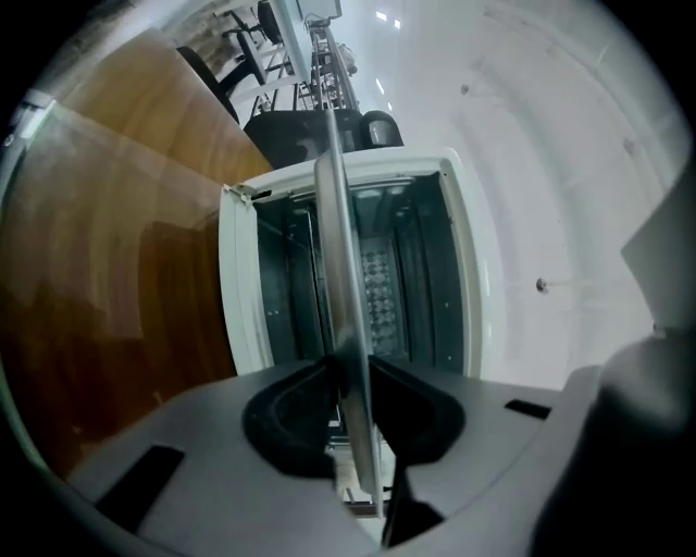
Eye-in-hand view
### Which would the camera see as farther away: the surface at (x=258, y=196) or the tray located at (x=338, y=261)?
My answer is the surface at (x=258, y=196).

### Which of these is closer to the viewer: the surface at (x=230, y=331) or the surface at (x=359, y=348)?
The surface at (x=359, y=348) is the nearer one.

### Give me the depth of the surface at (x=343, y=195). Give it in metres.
Maybe 0.081 meters.

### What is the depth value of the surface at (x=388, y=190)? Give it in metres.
Around 0.168 meters.

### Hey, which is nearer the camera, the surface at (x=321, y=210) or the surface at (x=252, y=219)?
The closer one is the surface at (x=321, y=210).

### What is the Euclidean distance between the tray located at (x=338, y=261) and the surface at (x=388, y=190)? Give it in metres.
I'd say 0.134 meters.

